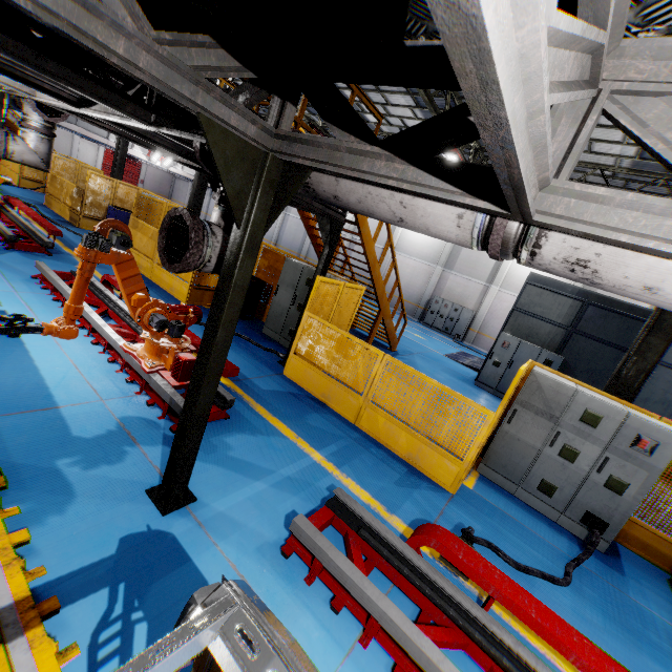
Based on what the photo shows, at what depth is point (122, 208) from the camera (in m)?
13.9

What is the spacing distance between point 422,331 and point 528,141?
66.1 ft

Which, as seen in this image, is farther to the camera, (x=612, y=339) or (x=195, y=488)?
(x=612, y=339)

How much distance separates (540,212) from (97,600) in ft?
12.5

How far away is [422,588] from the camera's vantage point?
316 centimetres

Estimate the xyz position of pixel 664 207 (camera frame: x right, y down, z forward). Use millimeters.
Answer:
(1373, -538, 1406)

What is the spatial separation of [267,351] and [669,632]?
786 cm

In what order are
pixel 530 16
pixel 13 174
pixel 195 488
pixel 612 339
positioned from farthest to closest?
pixel 13 174, pixel 612 339, pixel 195 488, pixel 530 16

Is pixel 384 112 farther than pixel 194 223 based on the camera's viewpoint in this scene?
Yes

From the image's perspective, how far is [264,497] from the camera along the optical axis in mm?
3904

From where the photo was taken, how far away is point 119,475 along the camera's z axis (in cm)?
348

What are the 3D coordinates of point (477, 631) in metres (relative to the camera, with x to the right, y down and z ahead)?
(1.24, 2.59, 2.95)

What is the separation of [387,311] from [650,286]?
9601mm

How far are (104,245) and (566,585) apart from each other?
702cm

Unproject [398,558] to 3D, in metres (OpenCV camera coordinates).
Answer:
(0.64, 2.28, 3.45)

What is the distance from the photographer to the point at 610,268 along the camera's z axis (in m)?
1.67

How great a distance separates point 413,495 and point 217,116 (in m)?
5.07

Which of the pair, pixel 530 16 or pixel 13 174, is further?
pixel 13 174

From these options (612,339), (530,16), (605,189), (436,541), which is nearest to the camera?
(530,16)

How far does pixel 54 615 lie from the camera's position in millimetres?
2273

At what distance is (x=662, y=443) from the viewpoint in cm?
491

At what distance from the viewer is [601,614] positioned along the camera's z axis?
4.08 meters

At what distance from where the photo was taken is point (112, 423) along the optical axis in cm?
412
